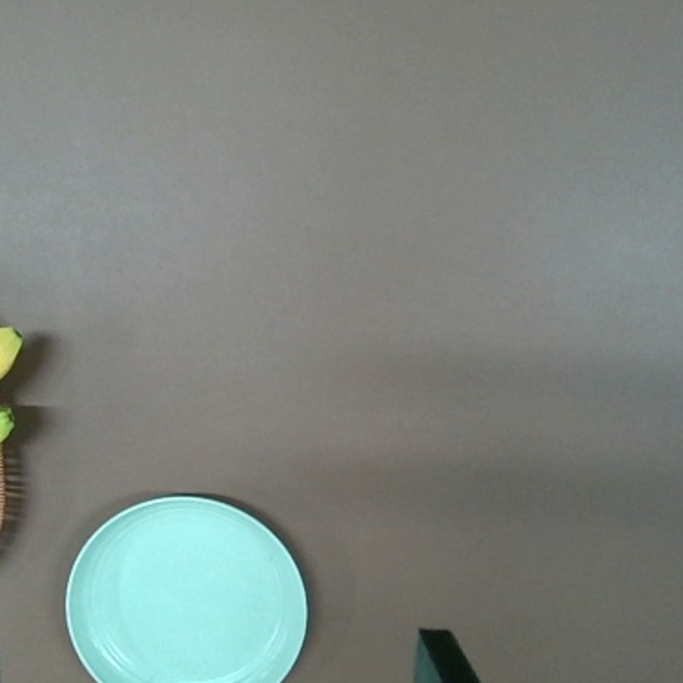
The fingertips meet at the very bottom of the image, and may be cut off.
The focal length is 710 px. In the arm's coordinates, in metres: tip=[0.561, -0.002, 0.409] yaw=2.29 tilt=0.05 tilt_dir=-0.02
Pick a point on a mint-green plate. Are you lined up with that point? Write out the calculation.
Mint-green plate: pixel (184, 598)
Where the gripper would land: (256, 415)
Gap right in the image ≈ -0.065 m
Gap up in the image ≈ -0.156 m
Image right, in the arm's axes = (cos(yaw), sin(yaw)) = (cos(2.29), sin(2.29)) = (-0.659, 0.752)
Image up, in the arm's axes = (-sin(yaw), cos(yaw)) = (-0.752, -0.659)
Move = gap right × image right + gap up × image up = -0.065 × (-0.659, 0.752) + (-0.156) × (-0.752, -0.659) = (0.160, 0.054) m
New position = tip + move = (0.561, -0.002) + (0.160, 0.054) = (0.721, 0.052) m
Distance to move = √(0.160² + 0.054²) = 0.169 m
Lined up (within 0.02 m)? 0.169 ≥ 0.02, so no
